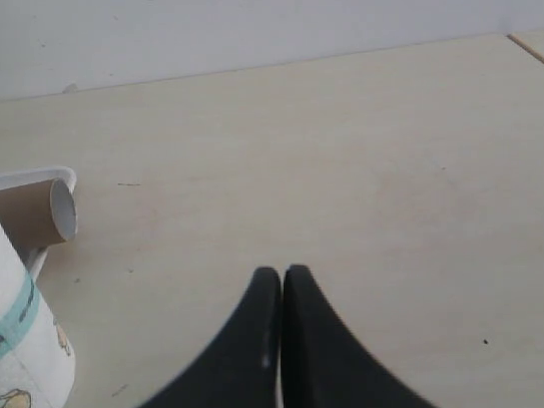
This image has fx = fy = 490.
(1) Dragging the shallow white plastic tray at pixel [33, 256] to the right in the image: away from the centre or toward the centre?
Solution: toward the centre
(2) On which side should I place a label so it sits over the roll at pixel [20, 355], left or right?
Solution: left
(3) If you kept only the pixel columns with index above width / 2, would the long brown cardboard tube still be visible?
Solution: no
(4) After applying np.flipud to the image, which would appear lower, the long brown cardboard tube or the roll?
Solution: the long brown cardboard tube
